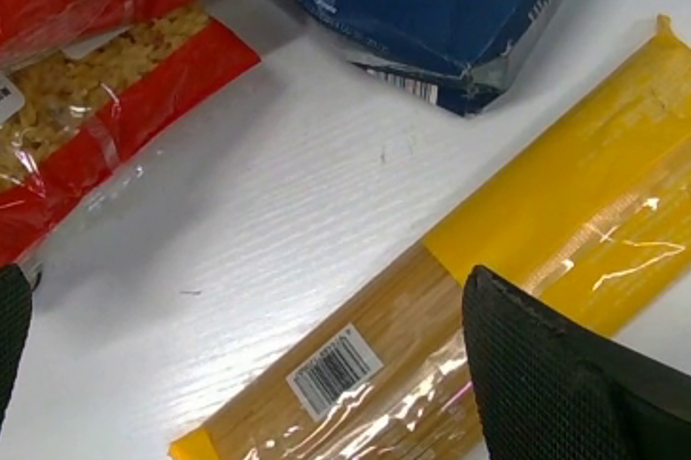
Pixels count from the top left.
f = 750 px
What's the along-axis gap between the gripper tips and the yellow spaghetti pack at <676, 148>?
A) 0.228m
B) 0.120m
Answer: B
Should the end effector go left or right so it's aligned with the yellow spaghetti pack at <676, 148>?
A) left
B) right
Answer: B
